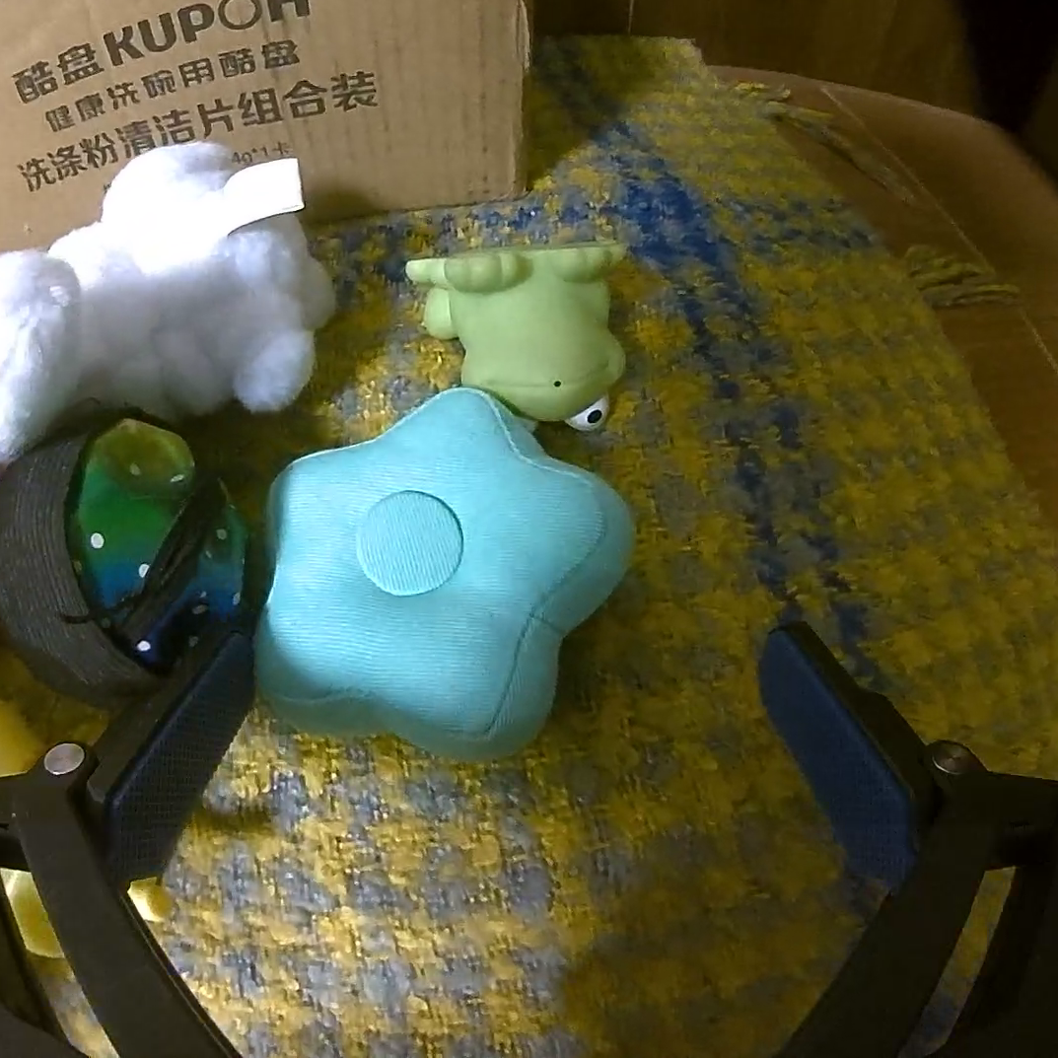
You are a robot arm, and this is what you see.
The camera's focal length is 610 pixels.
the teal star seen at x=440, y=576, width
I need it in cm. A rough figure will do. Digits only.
7

